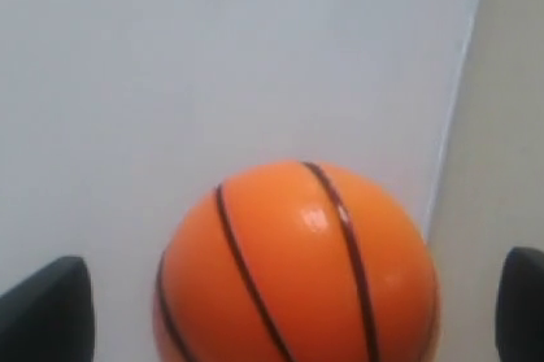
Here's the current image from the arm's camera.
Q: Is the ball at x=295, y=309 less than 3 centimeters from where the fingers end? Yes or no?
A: Yes.
